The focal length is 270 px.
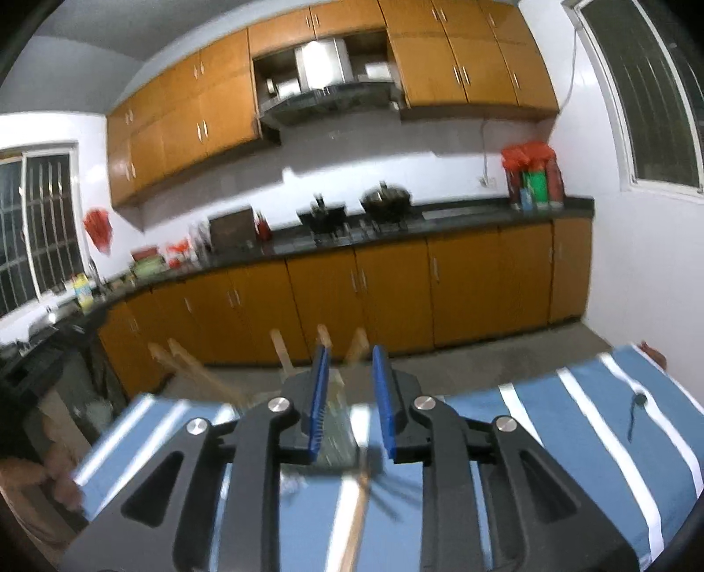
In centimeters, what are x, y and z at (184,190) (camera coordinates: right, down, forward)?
(-143.8, -83.7, 192.8)

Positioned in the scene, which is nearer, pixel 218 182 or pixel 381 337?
pixel 381 337

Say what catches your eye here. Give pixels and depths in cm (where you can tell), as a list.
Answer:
- loose wooden utensil [357,511]: 24.8 cm
- dark counter [462,218]

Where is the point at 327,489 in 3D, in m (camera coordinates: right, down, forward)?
(-0.030, 0.271, 0.287)

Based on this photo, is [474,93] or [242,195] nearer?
[474,93]

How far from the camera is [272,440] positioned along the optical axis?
0.199 ft

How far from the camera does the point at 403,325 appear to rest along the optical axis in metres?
1.50

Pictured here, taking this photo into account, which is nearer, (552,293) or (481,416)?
(481,416)

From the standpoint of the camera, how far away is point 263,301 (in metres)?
1.52

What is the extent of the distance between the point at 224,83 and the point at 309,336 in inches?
70.42

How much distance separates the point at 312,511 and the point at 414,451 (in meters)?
0.31

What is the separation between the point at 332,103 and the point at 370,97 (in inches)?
9.44

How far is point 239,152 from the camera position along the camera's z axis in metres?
1.62

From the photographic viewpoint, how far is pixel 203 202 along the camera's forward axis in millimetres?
1945

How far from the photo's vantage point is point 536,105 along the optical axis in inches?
44.92

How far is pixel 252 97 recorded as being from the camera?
4.326 feet

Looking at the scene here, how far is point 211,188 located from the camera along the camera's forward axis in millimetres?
1904

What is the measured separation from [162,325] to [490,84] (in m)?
2.81
